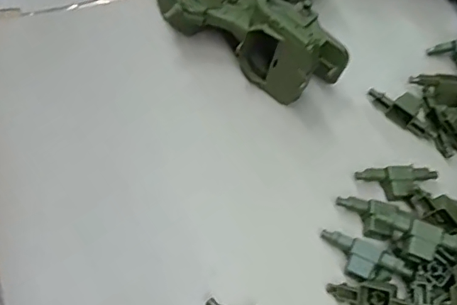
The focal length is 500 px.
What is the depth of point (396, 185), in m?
0.392
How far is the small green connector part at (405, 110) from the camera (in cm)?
44.0
